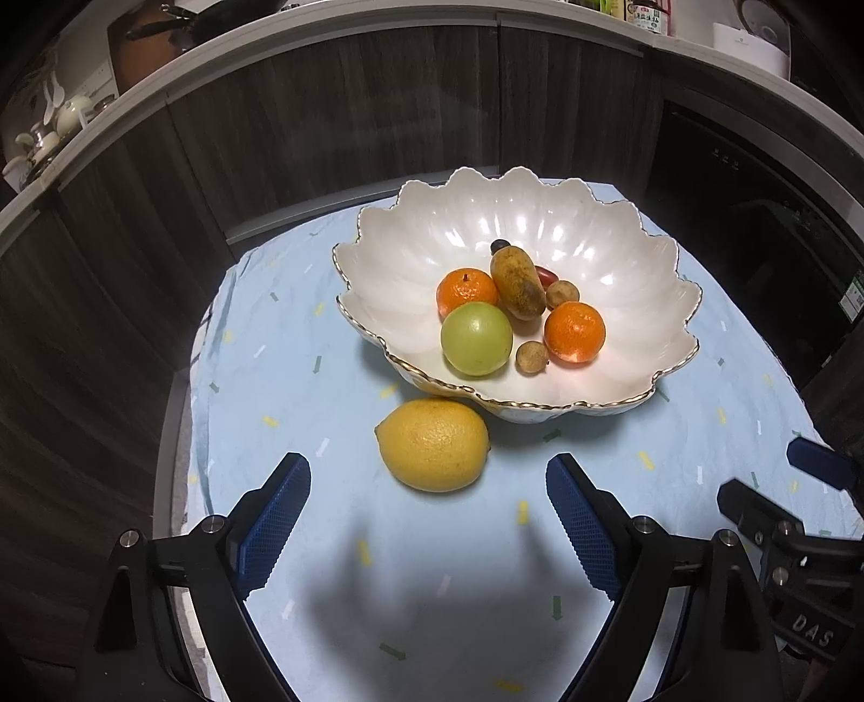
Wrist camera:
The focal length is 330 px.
**Question:** Between the lemon and the round brown fruit at (532,357), which is tinier in actual size?
**Answer:** The round brown fruit

**Question:** Would moving the scalloped white bowl at (622,269) left or right bring it to the horizontal centre of the image?
**Answer:** Left

**Question:** Compared with the scalloped white bowl at (622,269), is the lemon closer to the camera or farther from it?
**Answer:** Closer

**Question:** Taking the green round fruit at (475,332) as the fixed target, in which direction, right or left, must the scalloped white bowl at (622,269) travel within the frame?
**Answer:** Left

